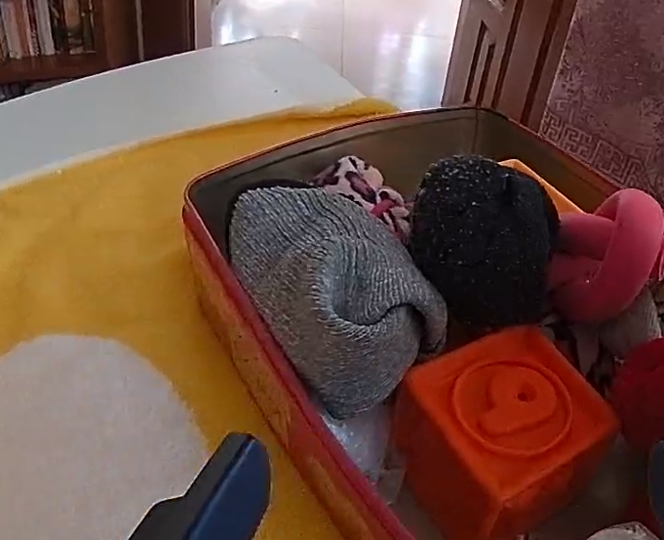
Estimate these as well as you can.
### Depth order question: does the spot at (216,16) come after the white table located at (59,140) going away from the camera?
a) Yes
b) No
a

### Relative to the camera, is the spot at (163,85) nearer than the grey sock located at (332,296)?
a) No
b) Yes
a

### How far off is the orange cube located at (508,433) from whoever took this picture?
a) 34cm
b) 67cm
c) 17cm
c

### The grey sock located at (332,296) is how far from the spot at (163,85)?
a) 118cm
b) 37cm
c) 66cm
b

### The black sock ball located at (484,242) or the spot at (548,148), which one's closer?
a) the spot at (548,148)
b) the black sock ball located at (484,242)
b

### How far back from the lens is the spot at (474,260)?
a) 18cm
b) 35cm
a

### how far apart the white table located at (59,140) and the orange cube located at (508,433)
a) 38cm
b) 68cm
a

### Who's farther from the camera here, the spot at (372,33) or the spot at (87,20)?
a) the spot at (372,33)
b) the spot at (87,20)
a

